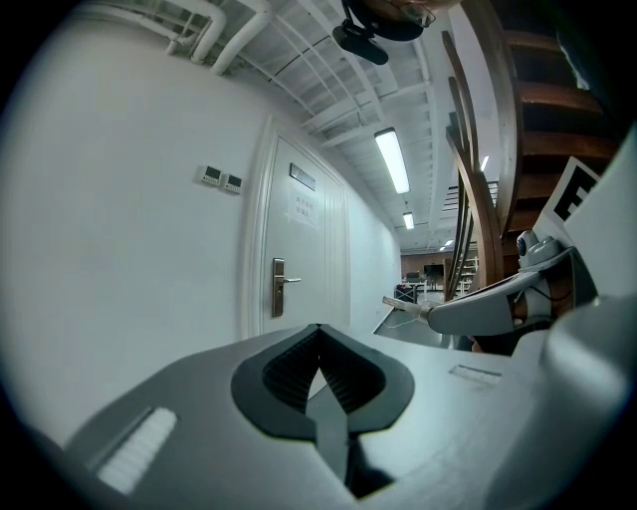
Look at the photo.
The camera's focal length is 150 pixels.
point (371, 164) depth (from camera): 73.4 inches
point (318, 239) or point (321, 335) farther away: point (318, 239)
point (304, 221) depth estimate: 40.7 inches
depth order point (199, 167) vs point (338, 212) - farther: point (338, 212)
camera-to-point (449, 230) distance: 134.0 inches
